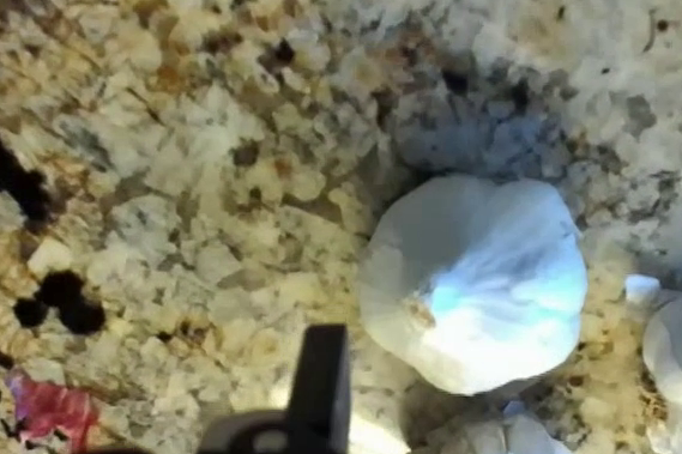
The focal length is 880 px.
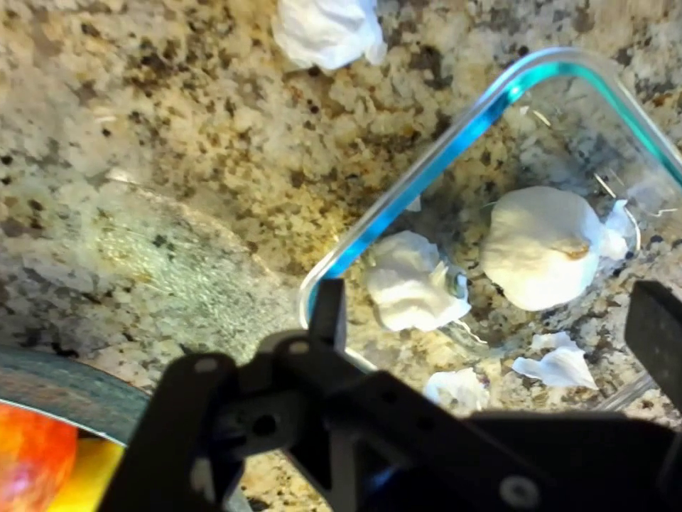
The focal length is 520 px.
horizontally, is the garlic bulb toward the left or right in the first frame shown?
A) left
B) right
B)
